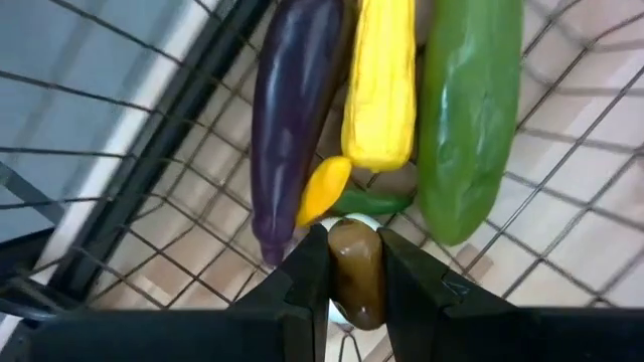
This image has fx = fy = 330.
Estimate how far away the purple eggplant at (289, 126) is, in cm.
16.7
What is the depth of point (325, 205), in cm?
17.8
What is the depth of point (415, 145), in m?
0.189
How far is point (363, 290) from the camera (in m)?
0.089
